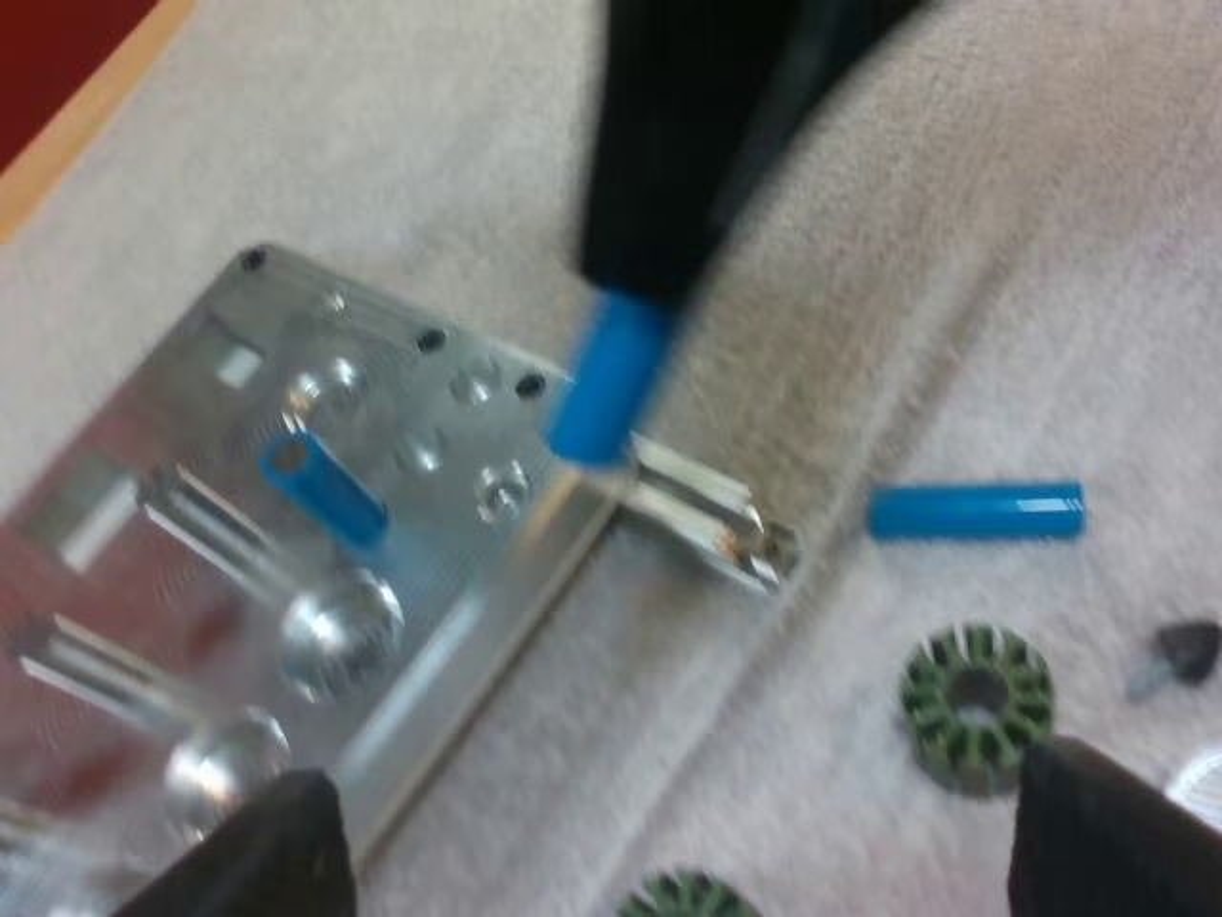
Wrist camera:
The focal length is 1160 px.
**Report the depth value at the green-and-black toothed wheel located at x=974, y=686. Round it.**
32 cm from the camera.

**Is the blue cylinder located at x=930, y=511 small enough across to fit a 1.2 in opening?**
Yes.

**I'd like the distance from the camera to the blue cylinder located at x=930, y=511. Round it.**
About 37 cm from the camera.

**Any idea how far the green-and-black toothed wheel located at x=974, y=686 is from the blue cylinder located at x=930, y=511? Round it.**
~7 cm

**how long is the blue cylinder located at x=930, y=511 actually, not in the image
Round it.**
Estimated 6 cm.

